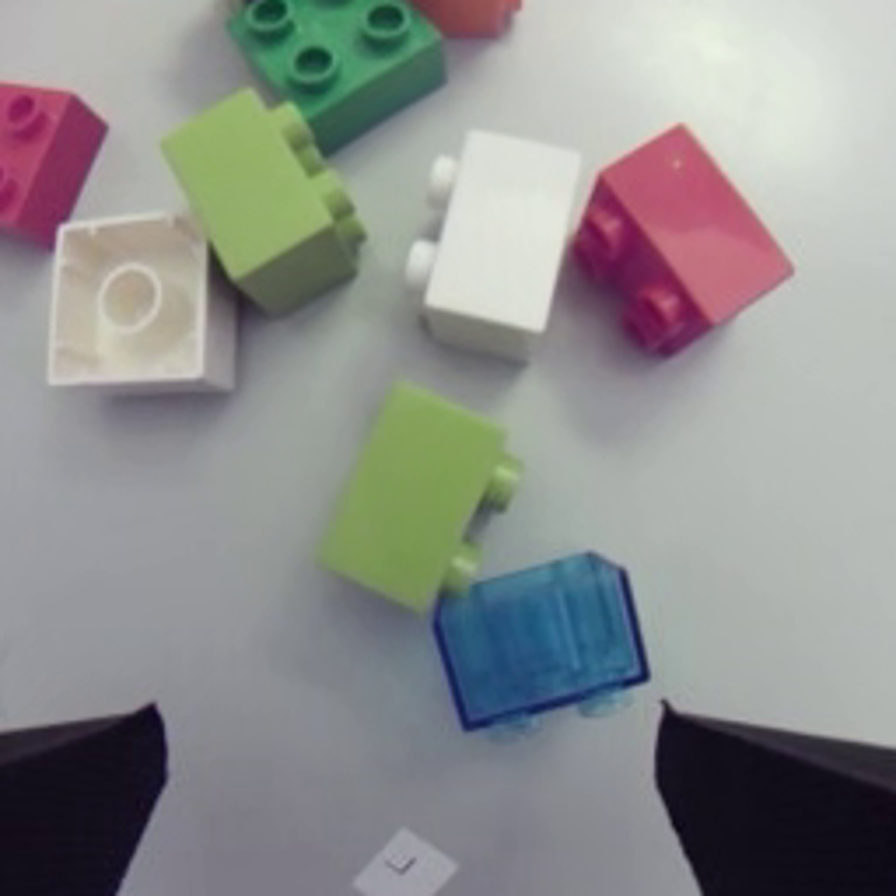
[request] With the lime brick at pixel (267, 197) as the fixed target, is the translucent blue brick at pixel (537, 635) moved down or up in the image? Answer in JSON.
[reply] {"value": "up"}
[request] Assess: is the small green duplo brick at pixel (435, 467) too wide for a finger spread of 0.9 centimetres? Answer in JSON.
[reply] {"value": true}
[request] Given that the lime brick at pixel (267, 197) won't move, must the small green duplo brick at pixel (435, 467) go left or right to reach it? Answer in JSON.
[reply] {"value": "left"}
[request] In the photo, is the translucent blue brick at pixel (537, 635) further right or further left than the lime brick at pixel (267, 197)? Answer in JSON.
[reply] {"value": "right"}
